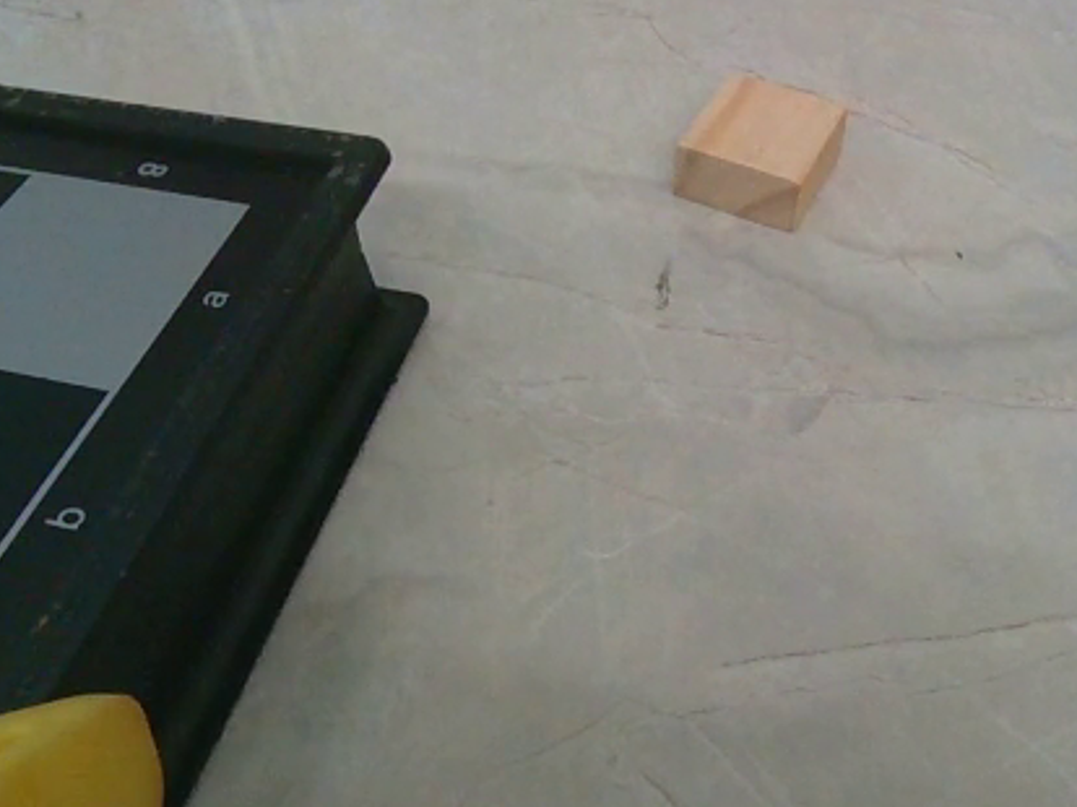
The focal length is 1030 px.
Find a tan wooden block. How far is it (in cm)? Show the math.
Position in the image: (760, 149)
Endpoints: (690, 127), (831, 174)
Apparent size = sqrt((831 - 690)^2 + (174 - 127)^2) = 149 px
Actual size ≈ 3.3 cm
Depth = focal length * actual size / apparent size = 1030 * 3.3 / 149 = 22.8 cm
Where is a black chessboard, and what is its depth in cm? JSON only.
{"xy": [76, 391], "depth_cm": 14.3}
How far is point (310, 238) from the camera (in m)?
0.164
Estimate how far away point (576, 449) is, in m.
0.187
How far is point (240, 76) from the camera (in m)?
0.261
